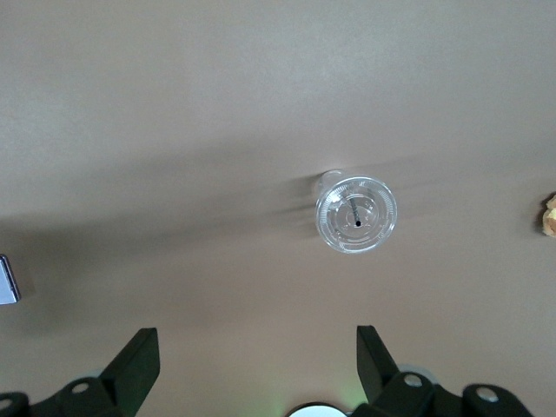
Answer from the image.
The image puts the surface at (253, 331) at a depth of 612 millimetres.
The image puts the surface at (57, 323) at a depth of 592 millimetres.
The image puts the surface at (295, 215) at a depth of 548 millimetres.
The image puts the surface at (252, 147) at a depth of 512 millimetres.
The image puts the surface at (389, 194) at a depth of 400 millimetres.
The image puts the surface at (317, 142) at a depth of 513 millimetres.
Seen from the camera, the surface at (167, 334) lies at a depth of 607 millimetres.
